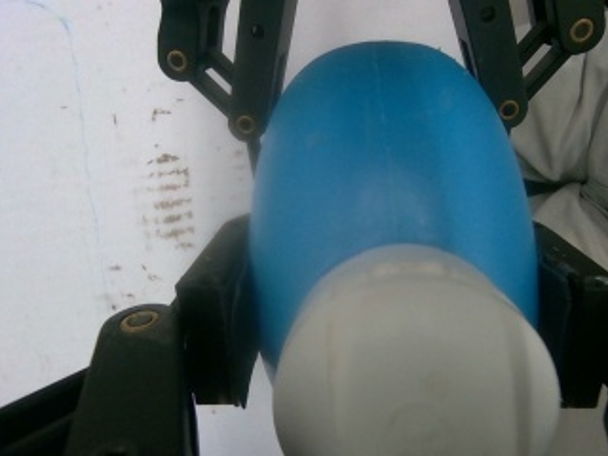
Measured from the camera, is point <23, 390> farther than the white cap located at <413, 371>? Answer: yes
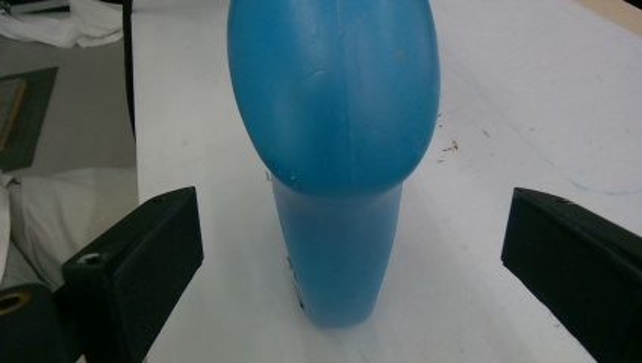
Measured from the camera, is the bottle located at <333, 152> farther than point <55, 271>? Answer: no
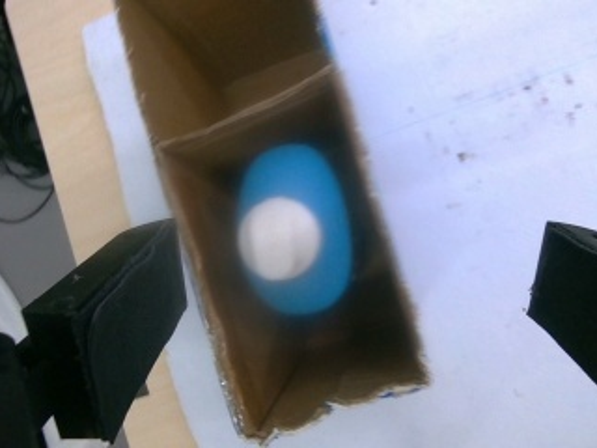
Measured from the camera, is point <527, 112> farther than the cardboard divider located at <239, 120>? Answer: yes
